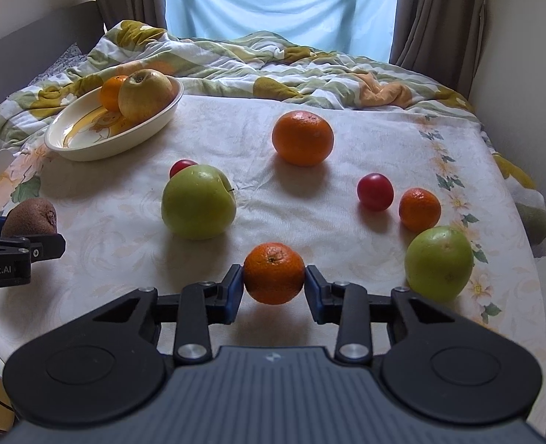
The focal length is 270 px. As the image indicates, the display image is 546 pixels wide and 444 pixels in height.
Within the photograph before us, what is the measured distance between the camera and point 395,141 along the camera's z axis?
291 millimetres

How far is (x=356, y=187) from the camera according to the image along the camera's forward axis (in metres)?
0.239

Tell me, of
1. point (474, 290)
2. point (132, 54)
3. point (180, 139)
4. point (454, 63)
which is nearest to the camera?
point (474, 290)

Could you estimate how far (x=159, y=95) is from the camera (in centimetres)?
27.3

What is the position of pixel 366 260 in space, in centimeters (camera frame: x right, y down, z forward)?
(6.7, 2.8, 19.0)

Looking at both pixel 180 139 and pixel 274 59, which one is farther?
pixel 274 59

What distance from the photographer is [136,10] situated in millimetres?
1038

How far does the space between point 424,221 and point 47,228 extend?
0.286 m

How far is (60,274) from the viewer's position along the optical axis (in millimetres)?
169

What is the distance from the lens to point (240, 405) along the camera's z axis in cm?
4.3

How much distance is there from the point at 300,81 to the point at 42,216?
2.762ft

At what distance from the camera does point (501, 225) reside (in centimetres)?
20.2

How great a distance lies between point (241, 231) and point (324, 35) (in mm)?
1439

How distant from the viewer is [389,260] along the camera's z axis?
190 mm

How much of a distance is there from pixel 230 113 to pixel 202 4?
1.423 metres

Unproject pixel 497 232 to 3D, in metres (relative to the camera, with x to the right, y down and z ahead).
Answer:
(0.214, 0.014, 0.198)

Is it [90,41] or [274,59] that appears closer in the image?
[274,59]
